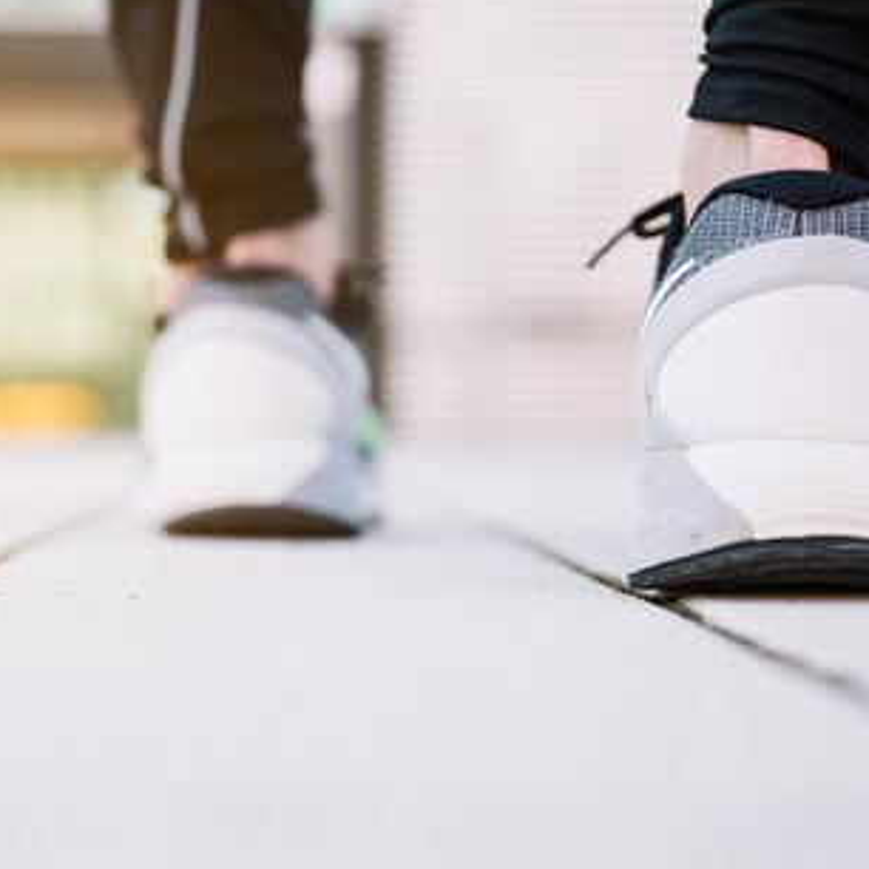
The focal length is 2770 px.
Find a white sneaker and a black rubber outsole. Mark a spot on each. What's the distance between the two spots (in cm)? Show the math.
White sneaker: pixel (799, 399), depth: about 67.0 cm
Black rubber outsole: pixel (802, 569), depth: about 65.7 cm
Gap across the image: about 4.0 cm
Depth gap = 67.0 - 65.7 = 1.3 cm
Straight-line distance = sqrt(gap across the image^2 + depth gap^2) = sqrt(4.0^2 + 1.3^2) = 4.2 cm
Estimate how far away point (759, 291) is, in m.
0.679
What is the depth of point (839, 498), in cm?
65.8
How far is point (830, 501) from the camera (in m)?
0.658
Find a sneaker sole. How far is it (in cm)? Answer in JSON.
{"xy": [793, 518], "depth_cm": 65.6}
